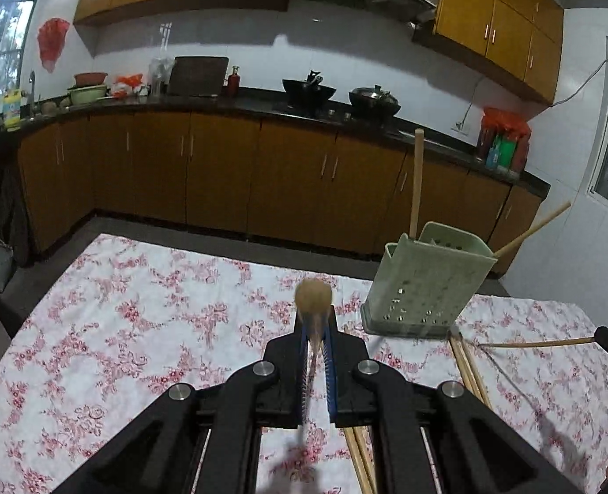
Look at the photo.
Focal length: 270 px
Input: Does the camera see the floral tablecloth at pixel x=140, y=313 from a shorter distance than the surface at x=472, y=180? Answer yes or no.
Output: yes
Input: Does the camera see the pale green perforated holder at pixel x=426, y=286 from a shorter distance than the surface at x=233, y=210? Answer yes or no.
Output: yes
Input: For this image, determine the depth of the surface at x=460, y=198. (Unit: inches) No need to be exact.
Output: 56
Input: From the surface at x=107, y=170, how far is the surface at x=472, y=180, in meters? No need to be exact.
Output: 2.24
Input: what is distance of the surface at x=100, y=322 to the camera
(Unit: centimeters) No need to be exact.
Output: 25
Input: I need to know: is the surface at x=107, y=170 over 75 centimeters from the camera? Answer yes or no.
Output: yes
